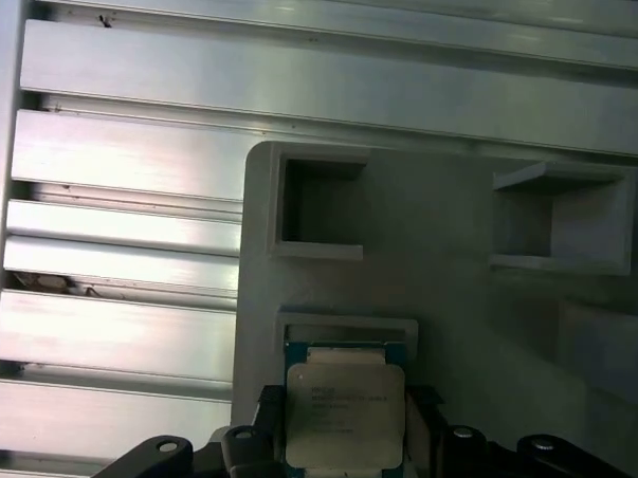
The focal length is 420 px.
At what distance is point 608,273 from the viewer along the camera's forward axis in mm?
143

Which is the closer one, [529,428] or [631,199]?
[631,199]

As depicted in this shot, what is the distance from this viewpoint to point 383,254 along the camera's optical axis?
0.180 m

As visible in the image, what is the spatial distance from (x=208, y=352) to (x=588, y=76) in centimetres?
21.2

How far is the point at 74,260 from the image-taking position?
0.604 ft

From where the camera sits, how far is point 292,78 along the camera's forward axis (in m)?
0.185

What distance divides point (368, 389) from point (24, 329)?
0.499 ft

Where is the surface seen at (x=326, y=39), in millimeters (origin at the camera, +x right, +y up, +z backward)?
(3, 89, -187)

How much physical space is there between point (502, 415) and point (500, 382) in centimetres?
1.5

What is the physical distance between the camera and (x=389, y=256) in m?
0.180

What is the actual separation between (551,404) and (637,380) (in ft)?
0.159

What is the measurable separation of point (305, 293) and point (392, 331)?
3.9cm

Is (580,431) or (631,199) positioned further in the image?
(580,431)

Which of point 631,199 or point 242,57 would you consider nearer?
point 631,199

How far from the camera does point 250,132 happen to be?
0.609 feet

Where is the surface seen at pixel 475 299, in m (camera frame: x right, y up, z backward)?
(0.068, -0.026, -0.181)

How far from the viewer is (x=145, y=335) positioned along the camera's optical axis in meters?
0.184

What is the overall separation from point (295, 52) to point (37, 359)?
7.00 inches

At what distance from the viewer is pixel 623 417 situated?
18.4cm

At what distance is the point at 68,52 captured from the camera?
183 mm

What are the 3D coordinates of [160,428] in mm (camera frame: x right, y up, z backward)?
(-70, -84, -184)
